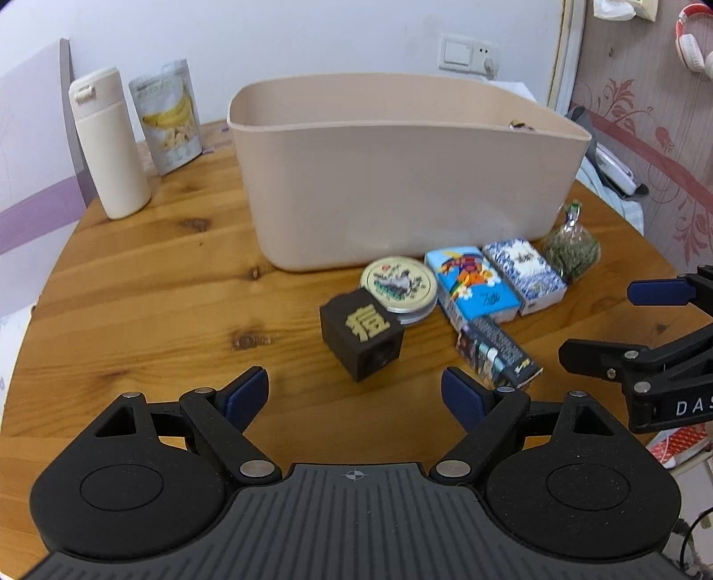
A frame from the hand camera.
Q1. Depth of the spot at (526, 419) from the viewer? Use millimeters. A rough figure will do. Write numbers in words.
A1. eighty-four millimetres

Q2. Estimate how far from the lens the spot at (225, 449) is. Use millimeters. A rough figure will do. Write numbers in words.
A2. sixty-seven millimetres

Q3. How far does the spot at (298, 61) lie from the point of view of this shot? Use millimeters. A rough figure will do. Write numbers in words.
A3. five hundred thirty-eight millimetres

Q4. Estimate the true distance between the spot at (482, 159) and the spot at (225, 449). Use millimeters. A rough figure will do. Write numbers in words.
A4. two hundred seven millimetres

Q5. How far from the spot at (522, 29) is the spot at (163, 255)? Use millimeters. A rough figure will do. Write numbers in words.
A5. nine hundred thirty-two millimetres

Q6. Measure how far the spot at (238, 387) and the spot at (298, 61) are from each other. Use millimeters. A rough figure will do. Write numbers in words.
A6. six hundred fifty-four millimetres

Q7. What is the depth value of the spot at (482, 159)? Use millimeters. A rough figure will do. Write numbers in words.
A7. one hundred ninety-one millimetres

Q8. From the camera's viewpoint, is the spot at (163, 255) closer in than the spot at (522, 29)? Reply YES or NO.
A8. YES

